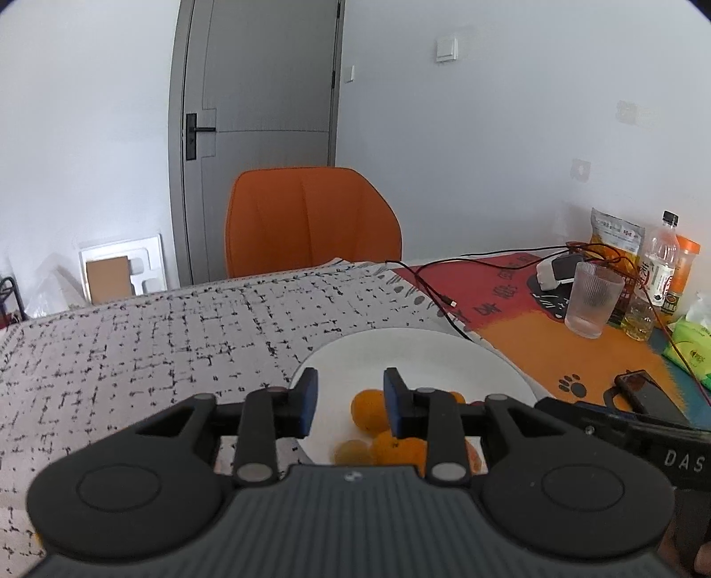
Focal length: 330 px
1. which is deeper the desk seen at <156, 337> or the orange chair seen at <311, 217>
The orange chair is the more distant one.
2. What's the range from the camera to the white plate seen at <425, 351>?
The depth is 12.6 inches.
3. Give an estimate of the distance between the small brownish-green fruit seen at <354, 452> and the white plate seen at <425, 351>.
Looks like 5.6 inches.
4. When you look at this picture and think about how far things are from the camera, which would you say is nearer, the small brownish-green fruit seen at <354, 452> or point <317, 102>?
Pretty sure it's the small brownish-green fruit seen at <354, 452>.
5. Give me the depth of point <359, 478>.
That's 2.3 inches.
6. Depth of point <207, 31> from the viewer?
The depth is 42.8 inches.
7. camera to point <335, 335> distance pls
The depth is 15.0 inches.
